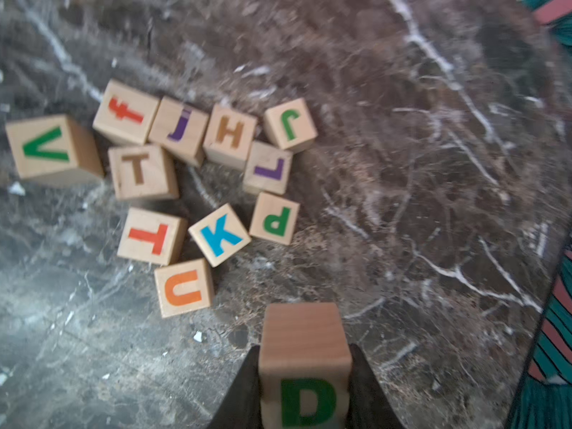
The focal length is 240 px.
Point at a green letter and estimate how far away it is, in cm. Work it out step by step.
Location: (293, 386)
Edges: (281, 403), (336, 402)
Apparent size = sqrt((336 - 281)^2 + (403 - 402)^2) = 55 px
True size: about 1.8 cm
Distance from the camera = focal length * true size / apparent size = 240 * 1.8 / 55 = 7.9 cm
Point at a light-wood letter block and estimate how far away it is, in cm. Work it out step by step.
Location: (305, 356)
Edges: (258, 365), (351, 365)
Apparent size = 351 - 258 = 93 px
True size: about 3.0 cm
Distance from the camera = focal length * true size / apparent size = 240 * 3.0 / 93 = 7.7 cm
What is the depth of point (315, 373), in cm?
7.7
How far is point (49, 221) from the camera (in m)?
0.161
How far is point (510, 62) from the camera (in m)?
0.284
